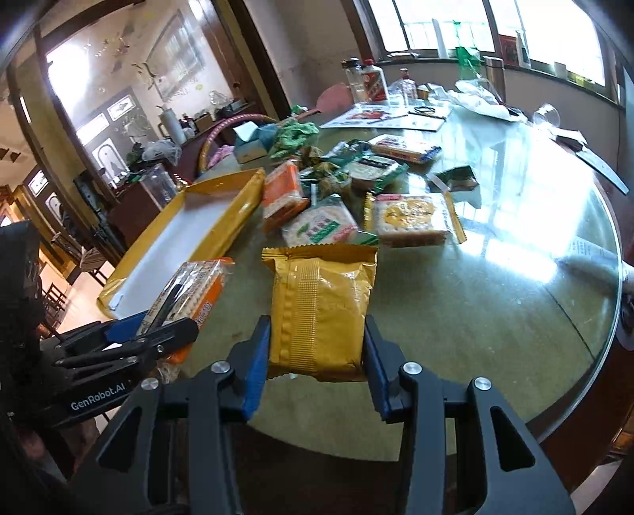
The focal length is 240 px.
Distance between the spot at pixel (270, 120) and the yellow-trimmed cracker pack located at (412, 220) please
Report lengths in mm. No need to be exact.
1691 millimeters.
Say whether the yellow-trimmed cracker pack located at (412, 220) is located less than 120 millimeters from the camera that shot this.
No.
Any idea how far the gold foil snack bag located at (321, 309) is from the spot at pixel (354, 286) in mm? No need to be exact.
19 millimeters.
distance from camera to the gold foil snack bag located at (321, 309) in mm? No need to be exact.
107 millimeters.
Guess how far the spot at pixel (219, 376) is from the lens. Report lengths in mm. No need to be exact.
69 millimeters.
